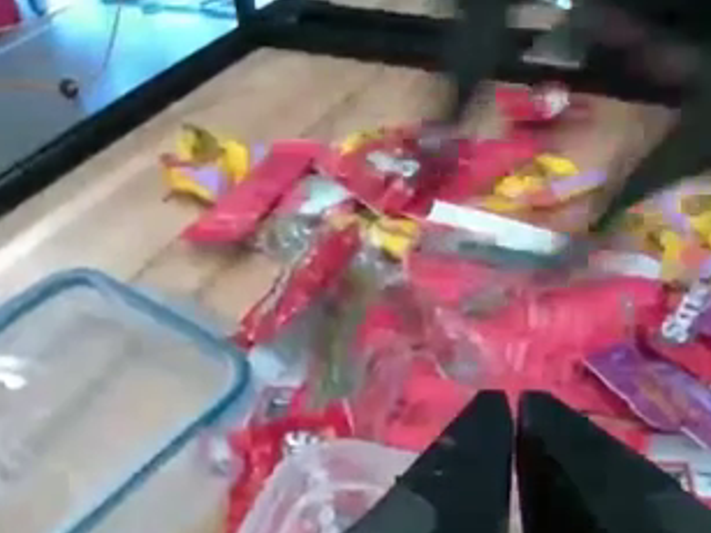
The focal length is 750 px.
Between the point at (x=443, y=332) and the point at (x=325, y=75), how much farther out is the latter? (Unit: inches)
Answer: 12.2
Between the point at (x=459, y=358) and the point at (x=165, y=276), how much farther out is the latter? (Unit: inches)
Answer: 4.0
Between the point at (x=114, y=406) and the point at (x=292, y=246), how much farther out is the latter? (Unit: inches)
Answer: 3.3
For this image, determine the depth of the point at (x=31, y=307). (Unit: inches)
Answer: 18.7
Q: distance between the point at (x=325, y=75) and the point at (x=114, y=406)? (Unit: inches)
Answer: 16.1
